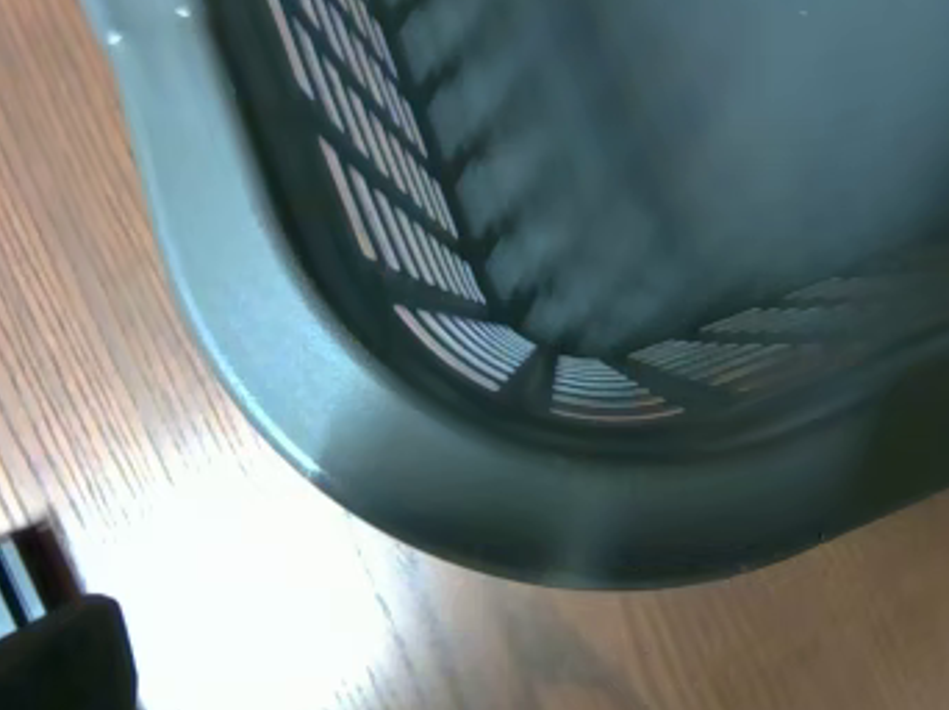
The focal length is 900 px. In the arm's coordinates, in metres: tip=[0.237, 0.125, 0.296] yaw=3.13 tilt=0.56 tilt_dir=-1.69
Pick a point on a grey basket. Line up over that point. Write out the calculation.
Grey basket: at (500, 472)
Spot straight below the gripper: (534, 584)
Error right in the image ≈ -0.005 m
Error up in the image ≈ 0.017 m
Image right, in the arm's axes = (cos(yaw), sin(yaw)) = (cos(3.13), sin(3.13)) = (-1.000, 0.012)
Image up, in the arm's axes = (-sin(yaw), cos(yaw)) = (-0.012, -1.000)
Move = error right * image right + error up * image up = -0.005 * (-1.000, 0.012) + 0.017 * (-0.012, -1.000) = (0.005, -0.017) m
New position = tip + move = (0.237, 0.125) + (0.005, -0.017) = (0.242, 0.108) m
Length of the move = sqrt(0.005^2 + (-0.017)^2) = 0.018 m
Lined up before the move (within 0.02 m)? 0.018 < 0.02, so yes
